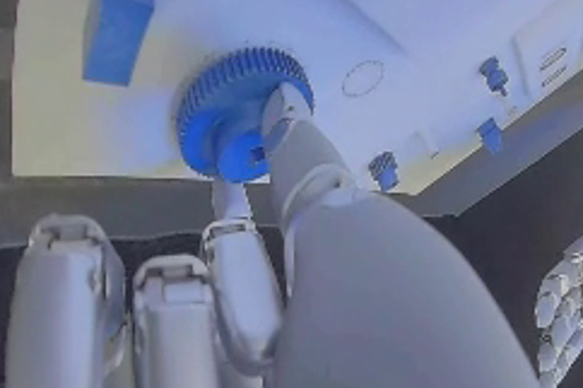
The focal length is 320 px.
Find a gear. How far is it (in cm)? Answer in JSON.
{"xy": [246, 114], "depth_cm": 12.1}
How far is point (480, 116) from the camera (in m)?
0.273
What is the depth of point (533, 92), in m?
0.249
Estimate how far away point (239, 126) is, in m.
0.120
